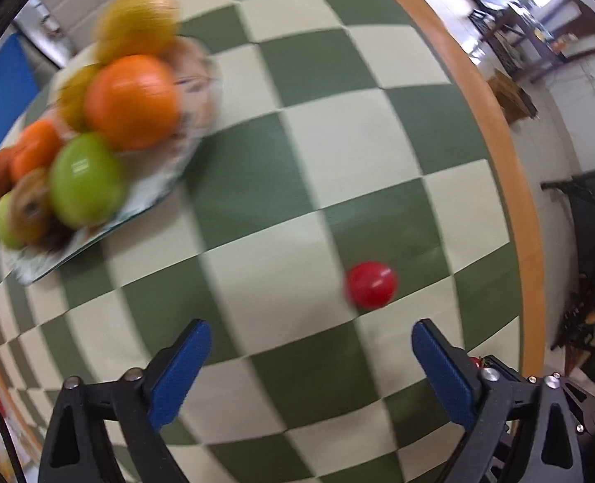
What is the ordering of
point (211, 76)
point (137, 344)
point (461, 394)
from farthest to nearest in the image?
point (137, 344) > point (211, 76) > point (461, 394)

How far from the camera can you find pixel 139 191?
14.1cm

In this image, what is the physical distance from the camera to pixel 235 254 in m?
0.16

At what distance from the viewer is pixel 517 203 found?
16.4 centimetres

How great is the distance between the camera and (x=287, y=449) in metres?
0.16

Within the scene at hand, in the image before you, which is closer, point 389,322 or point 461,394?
point 461,394

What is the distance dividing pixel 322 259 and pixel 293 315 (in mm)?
41

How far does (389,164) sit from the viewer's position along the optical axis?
0.16 meters

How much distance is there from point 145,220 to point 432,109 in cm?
23.6

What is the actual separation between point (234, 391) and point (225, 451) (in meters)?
0.08

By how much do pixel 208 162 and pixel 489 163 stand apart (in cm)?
22.6

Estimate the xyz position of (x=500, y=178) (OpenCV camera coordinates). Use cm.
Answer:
(17.6, -5.7, 16.4)

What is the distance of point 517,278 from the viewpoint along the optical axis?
6.52 inches

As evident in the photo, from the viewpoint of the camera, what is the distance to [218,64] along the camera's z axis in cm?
15.9

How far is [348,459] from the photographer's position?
0.16 m

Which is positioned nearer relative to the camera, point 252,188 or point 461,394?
point 461,394

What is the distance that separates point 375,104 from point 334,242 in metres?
0.11

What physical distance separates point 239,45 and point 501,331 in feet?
1.12

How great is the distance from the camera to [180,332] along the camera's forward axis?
0.16 meters

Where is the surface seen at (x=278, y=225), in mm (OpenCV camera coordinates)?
(-12, -10, 161)

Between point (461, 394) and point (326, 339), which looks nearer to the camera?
point (461, 394)

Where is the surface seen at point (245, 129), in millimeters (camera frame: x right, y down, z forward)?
(-36, -77, 160)

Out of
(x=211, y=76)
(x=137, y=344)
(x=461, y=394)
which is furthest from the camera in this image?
(x=137, y=344)
